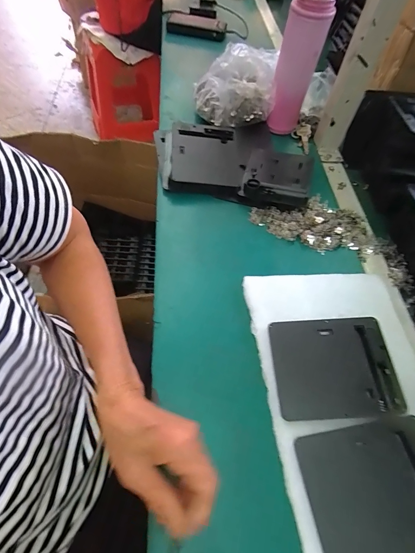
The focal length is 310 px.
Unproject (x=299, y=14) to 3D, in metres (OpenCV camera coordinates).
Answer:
(0.142, -0.401, 0.481)

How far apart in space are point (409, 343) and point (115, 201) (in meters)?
0.83

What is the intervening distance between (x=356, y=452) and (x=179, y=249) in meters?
0.32

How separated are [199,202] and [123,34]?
1098mm

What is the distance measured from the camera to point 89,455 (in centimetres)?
33.5

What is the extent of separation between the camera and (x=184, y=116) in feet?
2.05

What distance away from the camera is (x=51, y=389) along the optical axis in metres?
0.28

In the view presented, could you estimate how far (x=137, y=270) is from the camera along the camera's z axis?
36.34 inches

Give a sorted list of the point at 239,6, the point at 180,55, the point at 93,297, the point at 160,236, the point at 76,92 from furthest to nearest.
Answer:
the point at 76,92 > the point at 239,6 > the point at 180,55 > the point at 160,236 > the point at 93,297

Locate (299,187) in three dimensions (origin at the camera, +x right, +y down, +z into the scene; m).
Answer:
(0.148, -0.142, 0.498)

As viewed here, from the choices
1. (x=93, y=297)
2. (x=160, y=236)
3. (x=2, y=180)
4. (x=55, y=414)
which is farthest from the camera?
(x=160, y=236)

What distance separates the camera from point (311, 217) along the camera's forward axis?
483 mm

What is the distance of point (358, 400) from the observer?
335 millimetres

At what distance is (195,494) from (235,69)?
24.41 inches

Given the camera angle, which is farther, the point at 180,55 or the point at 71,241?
the point at 180,55

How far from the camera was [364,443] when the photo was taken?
0.31 m

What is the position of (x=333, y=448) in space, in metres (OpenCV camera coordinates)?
(0.128, 0.176, 0.312)

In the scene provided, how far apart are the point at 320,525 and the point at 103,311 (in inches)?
11.52

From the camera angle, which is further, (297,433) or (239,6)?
(239,6)

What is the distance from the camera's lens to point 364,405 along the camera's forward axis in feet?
1.09

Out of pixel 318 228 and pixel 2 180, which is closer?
pixel 2 180

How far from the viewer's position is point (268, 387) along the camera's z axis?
1.139ft

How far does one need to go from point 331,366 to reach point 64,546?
0.36 meters
